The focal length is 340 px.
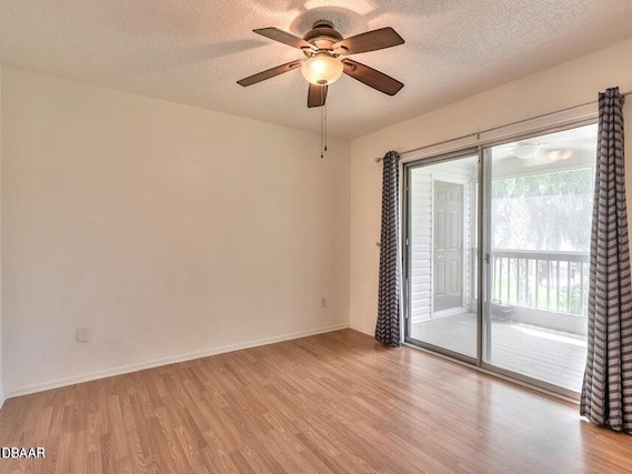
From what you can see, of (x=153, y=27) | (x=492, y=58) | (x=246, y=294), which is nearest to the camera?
(x=153, y=27)

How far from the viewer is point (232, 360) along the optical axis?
3.29 metres

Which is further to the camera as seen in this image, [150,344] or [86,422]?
[150,344]

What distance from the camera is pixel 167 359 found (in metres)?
3.17

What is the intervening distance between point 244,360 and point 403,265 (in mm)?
1989

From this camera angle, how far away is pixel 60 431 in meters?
2.10

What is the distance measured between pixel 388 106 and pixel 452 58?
924 mm

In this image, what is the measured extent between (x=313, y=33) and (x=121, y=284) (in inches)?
99.9

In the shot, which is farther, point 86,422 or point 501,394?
point 501,394

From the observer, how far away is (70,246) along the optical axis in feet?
8.94

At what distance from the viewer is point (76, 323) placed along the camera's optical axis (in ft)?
9.02

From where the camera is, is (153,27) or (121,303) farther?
(121,303)

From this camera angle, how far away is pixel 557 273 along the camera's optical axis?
2808 mm

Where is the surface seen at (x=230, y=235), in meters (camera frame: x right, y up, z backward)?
(-0.90, 0.01, -3.52)

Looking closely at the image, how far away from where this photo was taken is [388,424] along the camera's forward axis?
86.6 inches

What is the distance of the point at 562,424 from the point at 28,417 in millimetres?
3530

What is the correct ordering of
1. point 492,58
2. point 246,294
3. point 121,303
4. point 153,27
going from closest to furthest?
point 153,27 < point 492,58 < point 121,303 < point 246,294

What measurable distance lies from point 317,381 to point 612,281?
2.19 metres

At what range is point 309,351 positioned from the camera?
3.56 metres

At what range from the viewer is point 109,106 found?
9.42 ft

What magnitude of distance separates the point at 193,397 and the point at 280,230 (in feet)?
6.33

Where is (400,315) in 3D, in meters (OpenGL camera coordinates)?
(0.94, -0.88, -3.76)

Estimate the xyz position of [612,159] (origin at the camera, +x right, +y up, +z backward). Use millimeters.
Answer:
(1866, 489, -2141)
